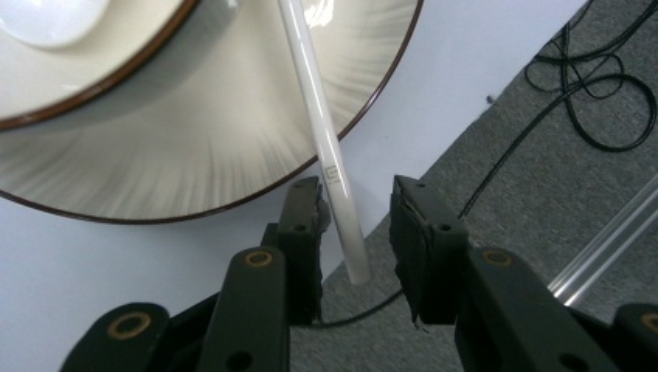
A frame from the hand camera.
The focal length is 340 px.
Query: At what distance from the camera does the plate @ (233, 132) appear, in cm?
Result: about 12.2 cm
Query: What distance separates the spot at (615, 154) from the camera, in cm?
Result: about 86.8 cm
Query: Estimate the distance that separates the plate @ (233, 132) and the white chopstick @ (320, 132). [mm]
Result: about 36 mm
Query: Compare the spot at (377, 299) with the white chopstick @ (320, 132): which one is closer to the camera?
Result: the white chopstick @ (320, 132)
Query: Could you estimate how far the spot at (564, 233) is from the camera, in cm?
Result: about 88.2 cm
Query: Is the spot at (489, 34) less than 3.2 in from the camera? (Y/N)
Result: N
